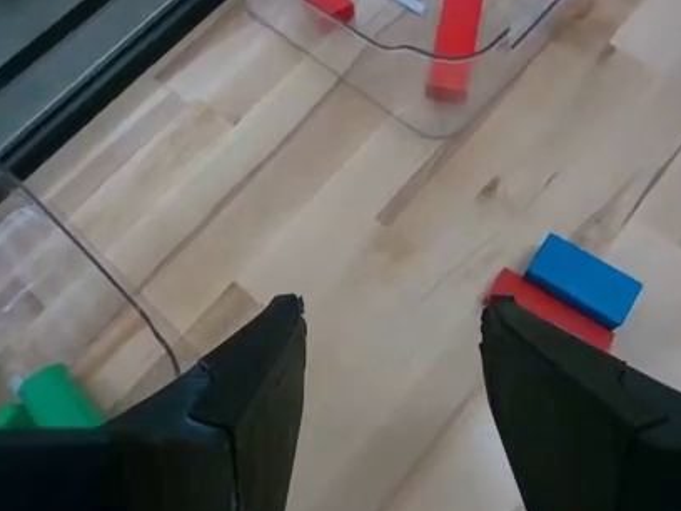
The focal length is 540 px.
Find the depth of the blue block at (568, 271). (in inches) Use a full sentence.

The distance between the camera and the blue block at (568, 271) comes out to 12.5 in.

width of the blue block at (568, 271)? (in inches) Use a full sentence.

Side to side, the width of the blue block at (568, 271) is about 1.3 in.

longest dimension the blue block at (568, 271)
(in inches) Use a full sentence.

The real-world length of the blue block at (568, 271) comes to approximately 2.4 in.

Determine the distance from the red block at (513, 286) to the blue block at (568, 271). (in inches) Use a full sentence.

The red block at (513, 286) and the blue block at (568, 271) sit about 1.3 in from each other.

